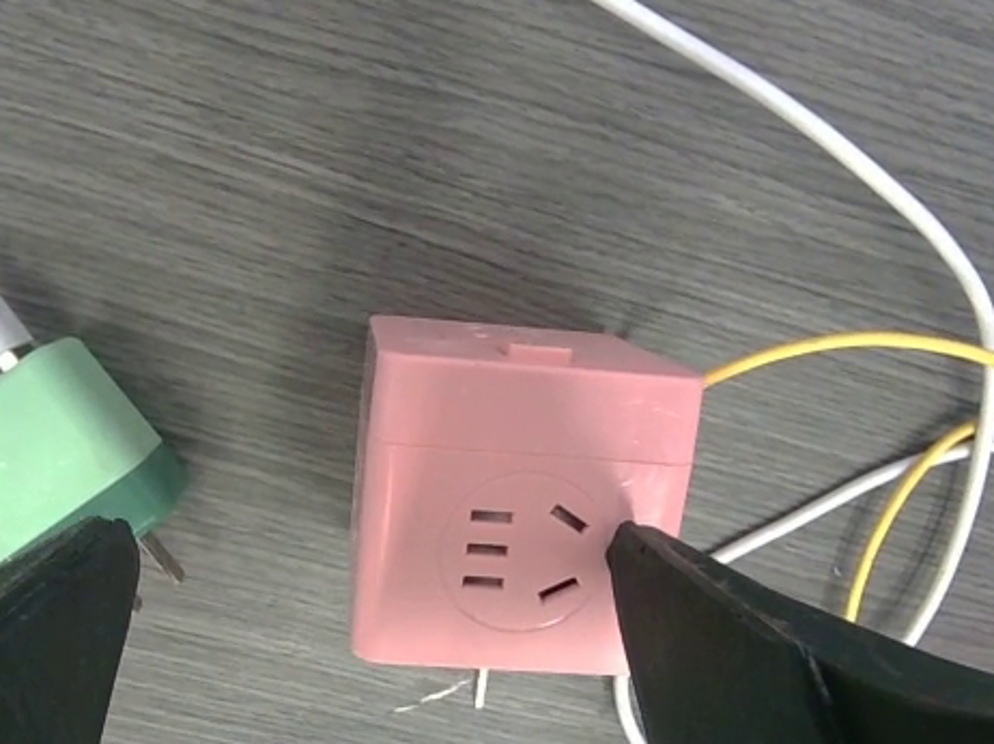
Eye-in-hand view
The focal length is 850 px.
**Question:** Sweeping a vertical line from the image's left edge toward its right, would it reach the pink cube located at (510,439) before the plug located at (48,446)?
**Answer:** no

**Question:** A gripper heading camera-left to come level with the plug halts here. Which error is this, stopped short or overshot?
**Answer:** stopped short

